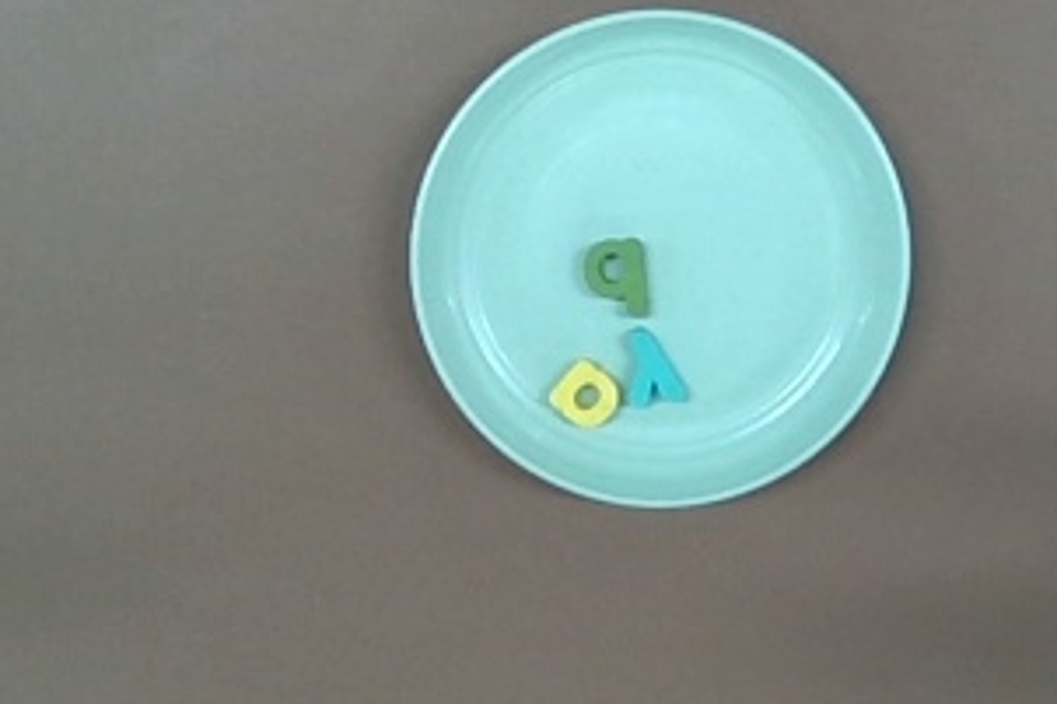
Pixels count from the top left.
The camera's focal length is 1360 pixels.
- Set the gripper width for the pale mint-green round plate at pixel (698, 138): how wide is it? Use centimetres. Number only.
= 19.9
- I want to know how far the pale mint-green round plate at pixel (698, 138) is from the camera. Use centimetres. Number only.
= 55.1
